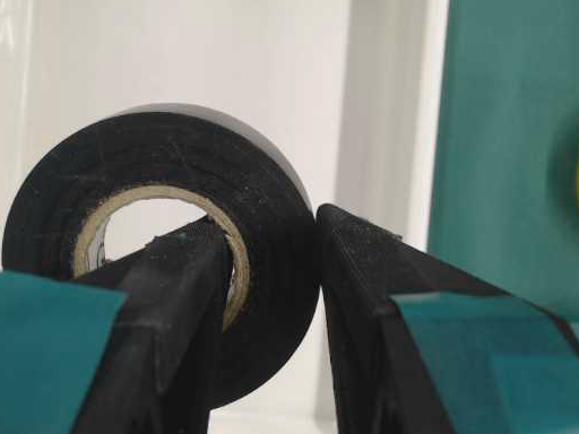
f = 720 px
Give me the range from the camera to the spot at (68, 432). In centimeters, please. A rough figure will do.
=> 7 cm
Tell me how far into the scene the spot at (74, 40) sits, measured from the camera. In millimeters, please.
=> 354 mm
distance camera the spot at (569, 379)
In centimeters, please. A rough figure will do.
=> 8 cm
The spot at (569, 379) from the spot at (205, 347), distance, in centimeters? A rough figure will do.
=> 7 cm
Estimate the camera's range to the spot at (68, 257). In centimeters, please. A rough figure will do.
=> 15 cm
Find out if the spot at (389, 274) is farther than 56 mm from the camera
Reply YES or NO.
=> YES
